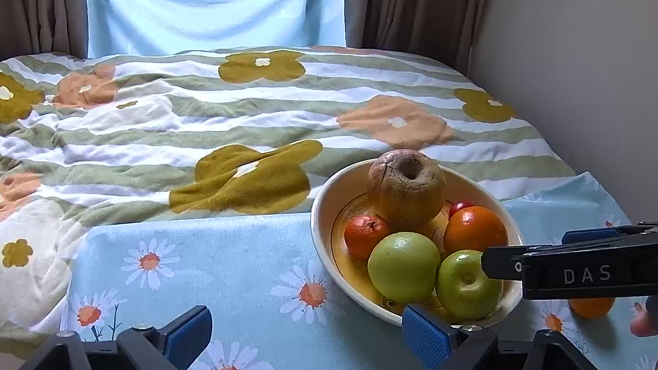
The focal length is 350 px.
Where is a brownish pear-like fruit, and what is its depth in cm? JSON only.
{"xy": [406, 182], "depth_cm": 28.4}
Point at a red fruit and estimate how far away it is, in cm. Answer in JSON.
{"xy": [363, 232], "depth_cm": 28.1}
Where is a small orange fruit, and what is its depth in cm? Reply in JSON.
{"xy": [474, 227], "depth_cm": 26.2}
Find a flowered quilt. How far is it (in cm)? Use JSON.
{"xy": [47, 148], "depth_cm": 71.5}
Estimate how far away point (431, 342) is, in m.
0.115
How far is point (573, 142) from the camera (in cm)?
84.8
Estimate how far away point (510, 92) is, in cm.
109.2
